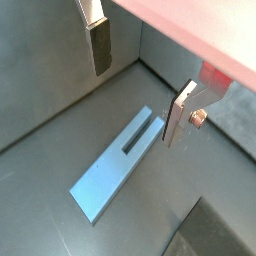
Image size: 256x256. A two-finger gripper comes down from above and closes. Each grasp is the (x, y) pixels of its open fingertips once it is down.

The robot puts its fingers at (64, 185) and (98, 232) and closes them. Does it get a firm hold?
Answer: No

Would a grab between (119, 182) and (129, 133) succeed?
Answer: No

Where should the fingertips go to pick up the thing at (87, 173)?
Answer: [[110, 138], [141, 175]]

